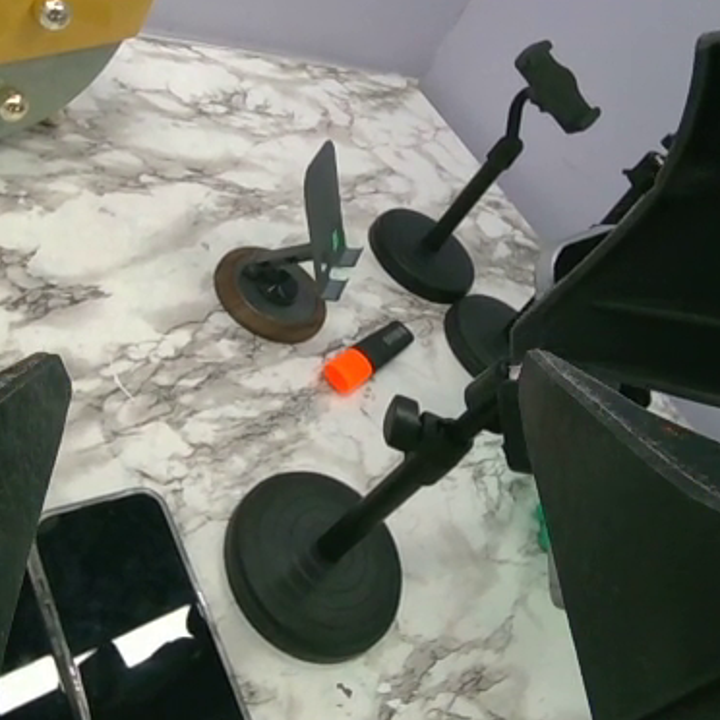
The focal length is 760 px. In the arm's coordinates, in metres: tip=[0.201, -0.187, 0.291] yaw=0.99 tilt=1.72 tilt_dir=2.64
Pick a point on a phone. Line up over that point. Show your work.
Phone: pixel (130, 614)
Spot straight below the gripper: below the image
Error right in the image ≈ 0.040 m
Error up in the image ≈ 0.073 m
Image right, in the arm's axes = (cos(yaw), sin(yaw)) = (cos(0.99), sin(0.99)) = (0.549, 0.836)
Image up, in the arm's axes = (-sin(yaw), cos(yaw)) = (-0.836, 0.549)
Move = error right × image right + error up × image up = 0.040 × (0.549, 0.836) + 0.073 × (-0.836, 0.549) = (-0.039, 0.074) m
Goal = tip + move = (0.201, -0.187) + (-0.039, 0.074) = (0.162, -0.113) m
Distance to move = √((-0.039)² + 0.074²) = 0.084 m
Lined up before moving (within 0.02 m)? 0.084 ≥ 0.02, so no
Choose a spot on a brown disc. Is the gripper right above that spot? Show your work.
Brown disc: pixel (297, 322)
Spot straight below the gripper: below the image
Error right in the image ≈ 0.119 m
Error up in the image ≈ 0.313 m
Image right, in the arm's axes = (cos(yaw), sin(yaw)) = (cos(0.99), sin(0.99)) = (0.549, 0.836)
Image up, in the arm's axes = (-sin(yaw), cos(yaw)) = (-0.836, 0.549)
Move = error right × image right + error up × image up = 0.119 × (0.549, 0.836) + 0.313 × (-0.836, 0.549) = (-0.196, 0.271) m
Goal = tip + move = (0.201, -0.187) + (-0.196, 0.271) = (0.005, 0.084) m
Distance to move = √((-0.196)² + 0.271²) = 0.334 m
Lined up (within 0.02 m)? 0.334 ≥ 0.02, so no
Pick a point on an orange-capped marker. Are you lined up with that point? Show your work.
Orange-capped marker: pixel (353, 366)
Spot straight below the gripper: below the image
Error right in the image ≈ 0.164 m
Error up in the image ≈ 0.284 m
Image right, in the arm's axes = (cos(yaw), sin(yaw)) = (cos(0.99), sin(0.99)) = (0.549, 0.836)
Image up, in the arm's axes = (-sin(yaw), cos(yaw)) = (-0.836, 0.549)
Move = error right × image right + error up × image up = 0.164 × (0.549, 0.836) + 0.284 × (-0.836, 0.549) = (-0.147, 0.293) m
Goal = tip + move = (0.201, -0.187) + (-0.147, 0.293) = (0.054, 0.106) m
Distance to move = √((-0.147)² + 0.293²) = 0.328 m
Lined up (within 0.02 m)? 0.328 ≥ 0.02, so no
